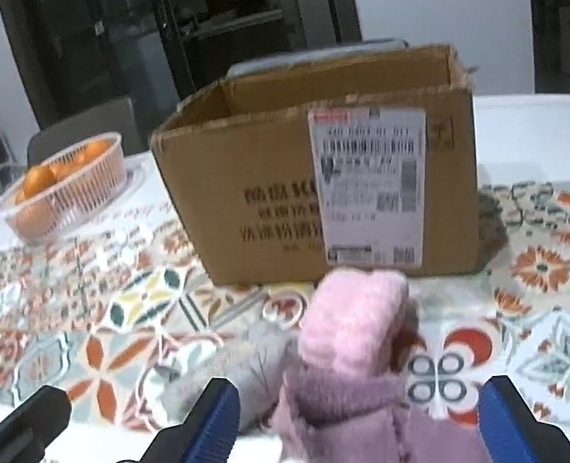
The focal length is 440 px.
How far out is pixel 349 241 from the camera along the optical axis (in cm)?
32.1

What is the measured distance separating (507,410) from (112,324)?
37.8 centimetres

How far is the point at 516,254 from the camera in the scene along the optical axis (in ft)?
1.043

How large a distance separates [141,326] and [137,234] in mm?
188

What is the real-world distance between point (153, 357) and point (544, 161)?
45.0 centimetres

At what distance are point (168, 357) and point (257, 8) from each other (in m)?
3.680

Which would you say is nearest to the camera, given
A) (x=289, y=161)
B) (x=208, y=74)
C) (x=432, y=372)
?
(x=432, y=372)

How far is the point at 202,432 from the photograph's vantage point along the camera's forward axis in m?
0.092

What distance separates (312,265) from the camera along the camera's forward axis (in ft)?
1.132

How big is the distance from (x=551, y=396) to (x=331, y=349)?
13.6 centimetres

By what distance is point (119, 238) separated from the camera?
0.544 metres

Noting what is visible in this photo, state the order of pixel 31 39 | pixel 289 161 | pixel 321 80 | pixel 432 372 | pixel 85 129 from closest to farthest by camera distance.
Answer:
pixel 432 372
pixel 289 161
pixel 321 80
pixel 85 129
pixel 31 39

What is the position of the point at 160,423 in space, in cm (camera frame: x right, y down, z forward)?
(-9.2, 13.1, 27.8)

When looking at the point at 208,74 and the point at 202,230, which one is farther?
the point at 208,74

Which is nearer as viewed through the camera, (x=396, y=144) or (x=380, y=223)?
(x=396, y=144)

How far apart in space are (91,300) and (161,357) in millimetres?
153

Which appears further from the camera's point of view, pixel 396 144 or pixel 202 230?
pixel 202 230

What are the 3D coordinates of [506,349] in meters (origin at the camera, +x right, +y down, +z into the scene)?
(0.141, 0.075, 0.247)

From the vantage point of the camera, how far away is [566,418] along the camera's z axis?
0.630ft

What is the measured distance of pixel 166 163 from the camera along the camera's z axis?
320 mm

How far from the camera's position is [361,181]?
0.948 ft

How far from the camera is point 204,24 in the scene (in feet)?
11.455

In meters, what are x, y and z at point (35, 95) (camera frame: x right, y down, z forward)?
(-1.232, -0.671, 1.807)
